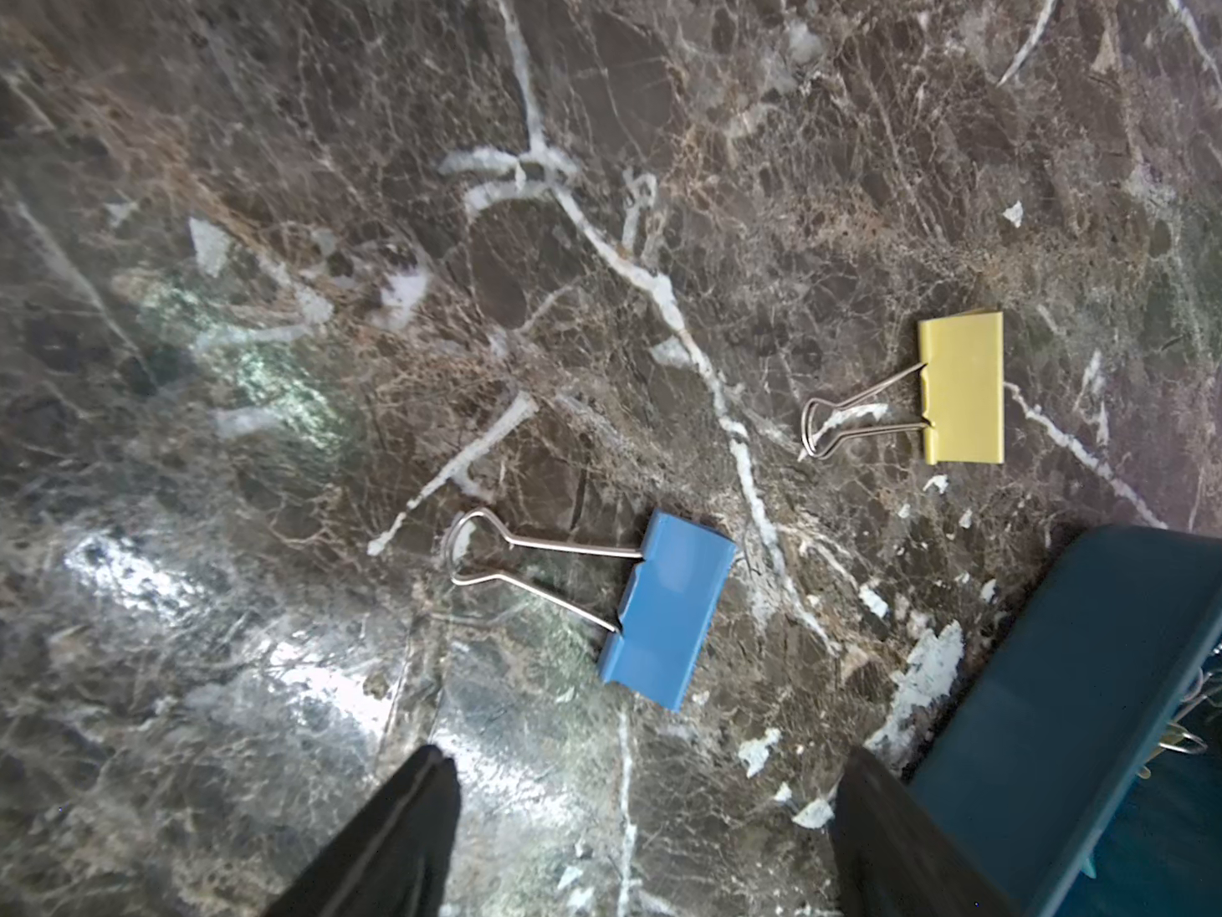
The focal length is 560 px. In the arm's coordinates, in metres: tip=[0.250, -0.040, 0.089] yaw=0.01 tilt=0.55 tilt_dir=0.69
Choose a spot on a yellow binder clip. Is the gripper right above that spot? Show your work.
Yellow binder clip: at (958, 341)
Spot straight below the gripper: (528, 609)
Gap right in the image ~ 0.149 m
Gap up in the image ~ 0.075 m
Image right, in the arm's axes = (cos(yaw), sin(yaw)) = (cos(0.01), sin(0.01)) = (1.000, 0.010)
Image up, in the arm's axes = (-sin(yaw), cos(yaw)) = (-0.010, 1.000)
Move = gap right * image right + gap up * image up = 0.149 * (1.000, 0.010) + 0.075 * (-0.010, 1.000) = (0.148, 0.076) m
Goal = tip + move = (0.250, -0.040) + (0.148, 0.076) = (0.398, 0.036) m
Length of the move = sqrt(0.148**2 + 0.076**2) = 0.166 m
Lined up (within 0.02 m)? 0.166 >= 0.02, so no
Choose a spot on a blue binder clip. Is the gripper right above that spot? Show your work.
Blue binder clip: at (686, 557)
Spot straight below the gripper: (528, 609)
Gap right in the image ~ 0.043 m
Gap up in the image ~ 0.014 m
Image right, in the arm's axes = (cos(yaw), sin(yaw)) = (cos(0.01), sin(0.01)) = (1.000, 0.010)
Image up, in the arm's axes = (-sin(yaw), cos(yaw)) = (-0.010, 1.000)
Move = gap right * image right + gap up * image up = 0.043 * (1.000, 0.010) + 0.014 * (-0.010, 1.000) = (0.043, 0.014) m
Goal = tip + move = (0.250, -0.040) + (0.043, 0.014) = (0.293, -0.026) m
Length of the move = sqrt(0.043**2 + 0.014**2) = 0.045 m
Lined up (within 0.02 m)? 0.045 >= 0.02, so no
